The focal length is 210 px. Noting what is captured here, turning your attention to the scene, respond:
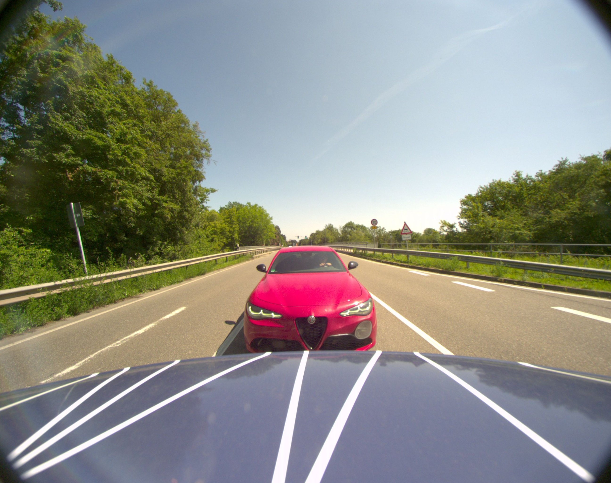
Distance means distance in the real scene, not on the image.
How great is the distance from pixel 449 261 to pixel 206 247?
16323 millimetres

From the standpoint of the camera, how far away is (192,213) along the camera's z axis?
14152mm

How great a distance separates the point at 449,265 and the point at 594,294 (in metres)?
4.09

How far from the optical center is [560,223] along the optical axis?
16.3 m

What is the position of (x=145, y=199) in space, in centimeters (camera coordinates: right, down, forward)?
(-830, -225, 1103)

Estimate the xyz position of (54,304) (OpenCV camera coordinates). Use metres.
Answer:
(-5.61, 1.35, 4.78)

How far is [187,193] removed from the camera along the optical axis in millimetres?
12791

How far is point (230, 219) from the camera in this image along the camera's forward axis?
58.2m

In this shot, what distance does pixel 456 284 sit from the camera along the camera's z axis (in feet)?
25.4

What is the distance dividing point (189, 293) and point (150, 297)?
3.72ft

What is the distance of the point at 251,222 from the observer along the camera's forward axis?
2643 inches

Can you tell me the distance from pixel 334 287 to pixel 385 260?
514 inches

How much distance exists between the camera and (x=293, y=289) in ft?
10.7

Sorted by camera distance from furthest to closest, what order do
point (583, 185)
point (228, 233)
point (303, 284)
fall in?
point (228, 233)
point (583, 185)
point (303, 284)

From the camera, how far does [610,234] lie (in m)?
14.9

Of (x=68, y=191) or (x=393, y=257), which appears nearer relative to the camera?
(x=68, y=191)

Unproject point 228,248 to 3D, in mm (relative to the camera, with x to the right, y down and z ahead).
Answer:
(-20716, 1349, 56962)

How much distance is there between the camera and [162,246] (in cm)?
1339

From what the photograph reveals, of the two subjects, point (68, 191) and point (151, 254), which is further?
point (151, 254)

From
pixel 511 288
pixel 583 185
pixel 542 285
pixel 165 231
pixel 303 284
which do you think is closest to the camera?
pixel 303 284

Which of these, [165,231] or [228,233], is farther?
[228,233]

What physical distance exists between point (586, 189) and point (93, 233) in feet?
102

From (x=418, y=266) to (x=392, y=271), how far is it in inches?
59.1
